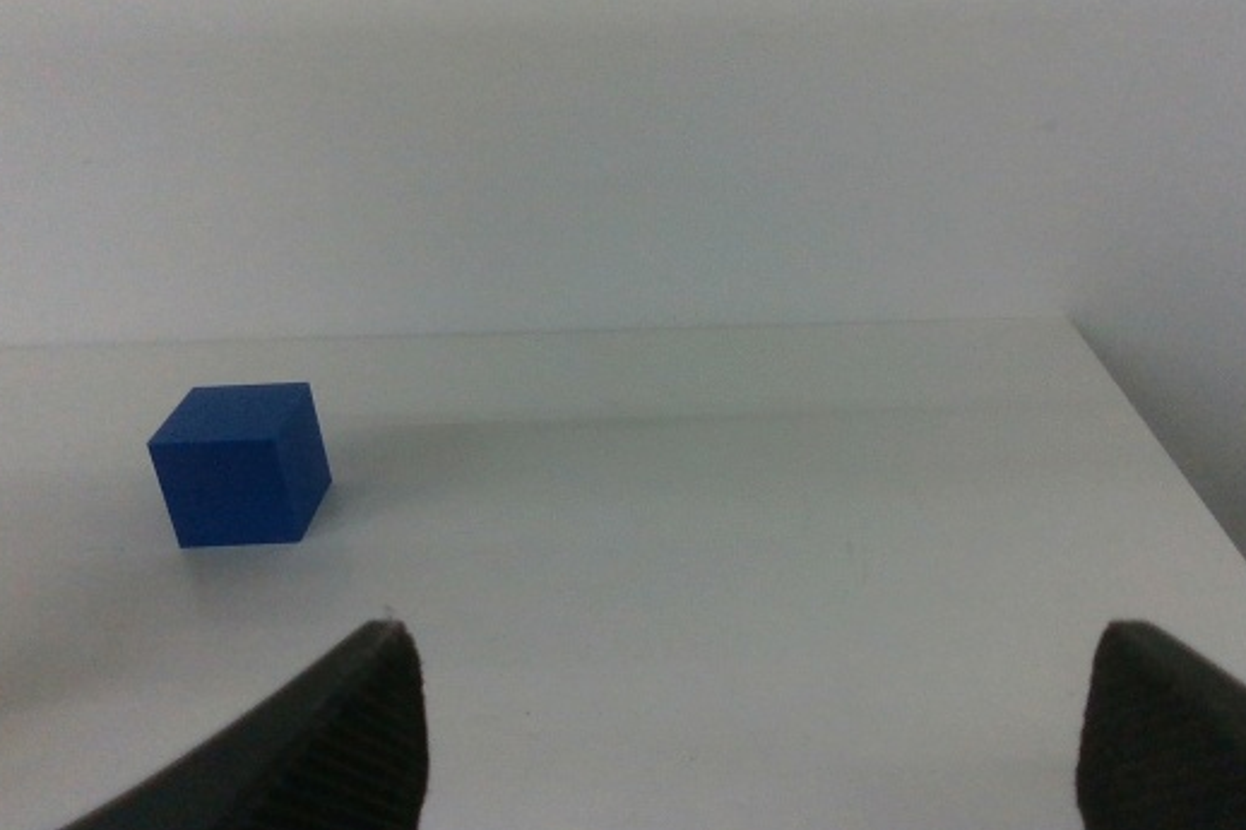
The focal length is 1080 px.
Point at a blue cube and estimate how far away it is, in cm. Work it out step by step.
Pixel: (241, 463)
Edges: (156, 469), (326, 461)
Apparent span = sqrt((326 - 156)^2 + (469 - 461)^2) = 170 px
Actual span: about 6.8 cm
Distance from the camera = focal length * actual span / apparent span = 1080 * 6.8 / 170 = 43.2 cm
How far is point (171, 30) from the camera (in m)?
0.566
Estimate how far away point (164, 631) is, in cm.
40.9
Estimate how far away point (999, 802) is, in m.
0.324
